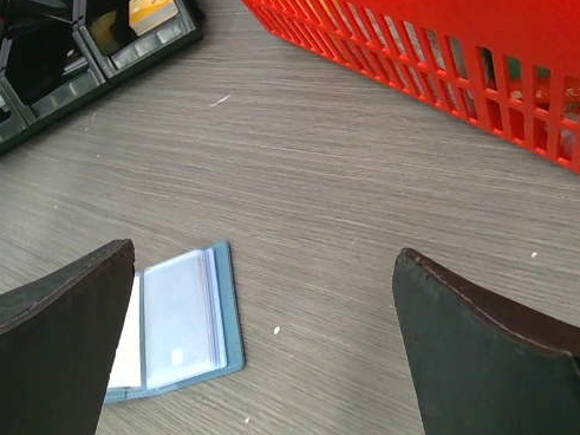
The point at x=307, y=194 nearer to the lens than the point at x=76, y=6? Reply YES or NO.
YES

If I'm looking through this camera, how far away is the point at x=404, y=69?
0.310 metres

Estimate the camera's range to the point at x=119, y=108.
0.522 metres

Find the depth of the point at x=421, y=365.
0.125 metres

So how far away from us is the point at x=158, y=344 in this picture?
0.350 metres

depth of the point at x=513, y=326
0.085 metres

